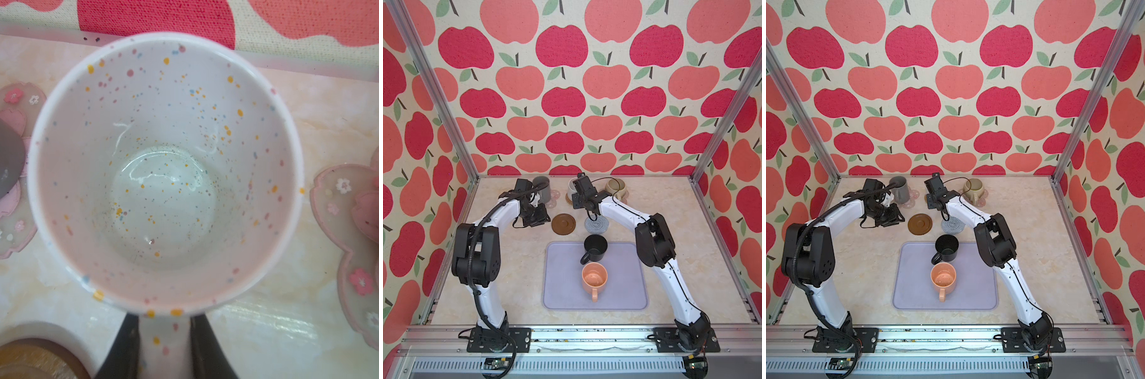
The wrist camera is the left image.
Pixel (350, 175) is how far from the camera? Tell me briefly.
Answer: The depth is 185 millimeters.
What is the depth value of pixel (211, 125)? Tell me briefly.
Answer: It's 106 millimeters away.
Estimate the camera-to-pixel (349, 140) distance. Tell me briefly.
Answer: About 195 millimeters.
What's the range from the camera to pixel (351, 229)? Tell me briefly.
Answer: Approximately 173 millimeters.
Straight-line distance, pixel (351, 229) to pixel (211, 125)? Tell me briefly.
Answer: approx 137 millimeters
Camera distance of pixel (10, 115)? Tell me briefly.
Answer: Estimated at 180 millimeters.
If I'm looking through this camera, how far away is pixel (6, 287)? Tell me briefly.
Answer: The camera is 144 millimeters from pixel (6, 287).
